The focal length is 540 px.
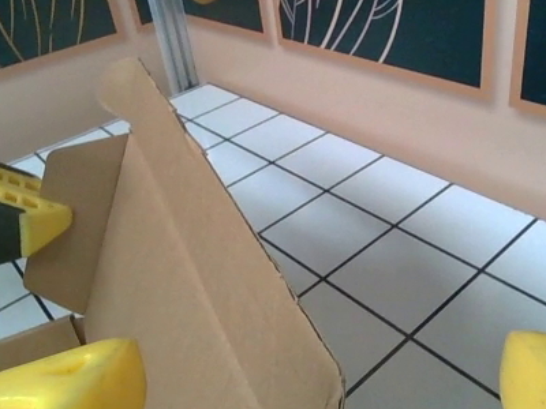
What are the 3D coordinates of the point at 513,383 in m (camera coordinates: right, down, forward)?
(0.039, 0.029, 0.087)

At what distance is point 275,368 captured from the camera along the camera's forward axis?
173 millimetres

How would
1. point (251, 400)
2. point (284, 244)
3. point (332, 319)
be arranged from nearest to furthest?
point (251, 400) < point (332, 319) < point (284, 244)

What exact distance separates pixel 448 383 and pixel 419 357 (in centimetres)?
2.9

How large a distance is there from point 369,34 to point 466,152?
0.172 meters

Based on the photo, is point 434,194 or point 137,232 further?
point 434,194

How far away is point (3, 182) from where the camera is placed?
0.363 meters

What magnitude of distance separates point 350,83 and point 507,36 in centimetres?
22.6

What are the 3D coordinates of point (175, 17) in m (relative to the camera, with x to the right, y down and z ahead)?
(-0.164, -0.317, 0.902)

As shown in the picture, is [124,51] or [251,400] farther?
[124,51]

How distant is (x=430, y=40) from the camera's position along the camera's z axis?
1.758 feet

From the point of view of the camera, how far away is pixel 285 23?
0.707 m

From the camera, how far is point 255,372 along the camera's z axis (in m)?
0.184

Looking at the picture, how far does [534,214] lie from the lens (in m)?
0.525

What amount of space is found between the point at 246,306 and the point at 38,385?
0.119 meters

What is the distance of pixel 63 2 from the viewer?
0.812 metres

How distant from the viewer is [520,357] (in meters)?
0.083

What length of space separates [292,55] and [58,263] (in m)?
0.449

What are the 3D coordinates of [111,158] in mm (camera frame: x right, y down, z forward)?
(-108, -31, 366)

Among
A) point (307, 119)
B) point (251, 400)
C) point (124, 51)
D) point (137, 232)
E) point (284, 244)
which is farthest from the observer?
point (124, 51)

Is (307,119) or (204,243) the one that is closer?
(204,243)

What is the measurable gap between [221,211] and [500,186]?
0.419 metres

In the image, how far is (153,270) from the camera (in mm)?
294
